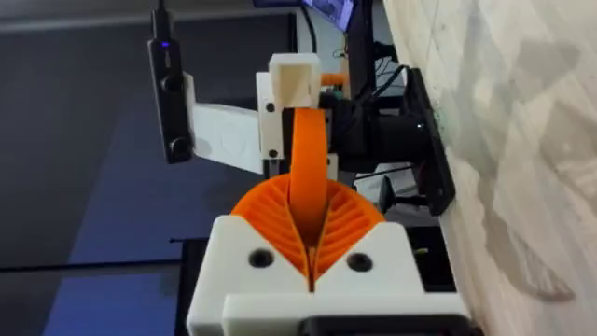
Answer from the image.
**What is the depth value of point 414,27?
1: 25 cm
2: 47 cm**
2

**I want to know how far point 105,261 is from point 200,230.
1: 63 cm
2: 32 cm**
1

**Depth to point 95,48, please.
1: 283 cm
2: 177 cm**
1

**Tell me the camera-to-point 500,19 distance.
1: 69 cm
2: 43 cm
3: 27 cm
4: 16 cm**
3

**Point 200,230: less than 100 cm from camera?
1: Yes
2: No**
2

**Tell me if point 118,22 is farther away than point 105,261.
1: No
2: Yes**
2

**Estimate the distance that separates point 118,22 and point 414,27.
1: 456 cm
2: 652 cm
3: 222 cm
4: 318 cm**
4

